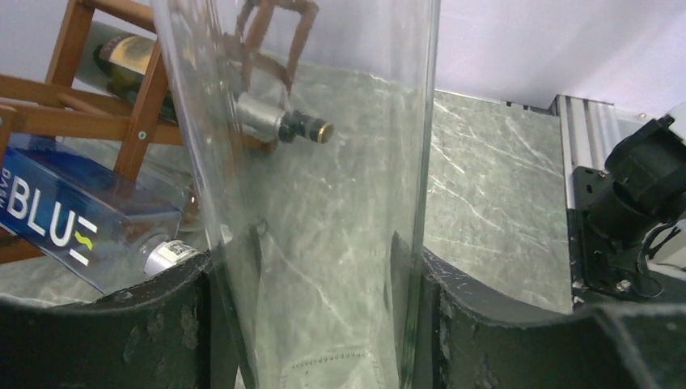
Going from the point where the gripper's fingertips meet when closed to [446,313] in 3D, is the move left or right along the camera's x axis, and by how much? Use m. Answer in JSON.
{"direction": "right", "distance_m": 0.029}

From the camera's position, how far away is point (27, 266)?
397 millimetres

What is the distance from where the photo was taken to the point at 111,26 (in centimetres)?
37.3

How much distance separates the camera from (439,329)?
79 millimetres

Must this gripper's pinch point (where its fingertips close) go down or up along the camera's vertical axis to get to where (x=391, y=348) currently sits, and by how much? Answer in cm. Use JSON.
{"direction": "down", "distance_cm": 2.3}

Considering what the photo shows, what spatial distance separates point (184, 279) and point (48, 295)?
0.41 meters

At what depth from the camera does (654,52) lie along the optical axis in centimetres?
53.2

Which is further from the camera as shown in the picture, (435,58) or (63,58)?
(435,58)

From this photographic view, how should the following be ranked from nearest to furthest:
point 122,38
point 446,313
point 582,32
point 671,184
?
1. point 446,313
2. point 671,184
3. point 122,38
4. point 582,32

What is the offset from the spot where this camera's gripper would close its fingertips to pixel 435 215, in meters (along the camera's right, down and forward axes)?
(0.128, 0.006, 0.305)

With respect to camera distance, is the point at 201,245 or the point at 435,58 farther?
the point at 435,58

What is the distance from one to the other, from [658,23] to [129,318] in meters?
0.72

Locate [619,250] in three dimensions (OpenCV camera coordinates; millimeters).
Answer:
(329, 64, 410)

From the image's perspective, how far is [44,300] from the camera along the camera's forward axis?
1.220ft

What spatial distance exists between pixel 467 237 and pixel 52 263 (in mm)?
494

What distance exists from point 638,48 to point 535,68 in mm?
139

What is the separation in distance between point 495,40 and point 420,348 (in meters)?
0.63

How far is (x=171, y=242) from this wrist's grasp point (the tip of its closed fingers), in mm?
147

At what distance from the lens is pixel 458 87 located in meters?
0.68

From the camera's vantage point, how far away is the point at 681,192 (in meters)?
0.33

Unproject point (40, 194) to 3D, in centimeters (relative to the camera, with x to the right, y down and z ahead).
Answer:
(-21.8, -0.2, 24.9)

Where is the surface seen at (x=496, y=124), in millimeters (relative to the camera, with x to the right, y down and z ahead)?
(255, -119, 574)

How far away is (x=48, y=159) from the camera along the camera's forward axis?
26.9 centimetres

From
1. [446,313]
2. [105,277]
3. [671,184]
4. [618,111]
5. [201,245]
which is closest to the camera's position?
[446,313]

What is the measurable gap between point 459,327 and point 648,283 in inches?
17.99

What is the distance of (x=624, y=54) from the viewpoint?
547 mm

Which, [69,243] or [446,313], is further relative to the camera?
[69,243]
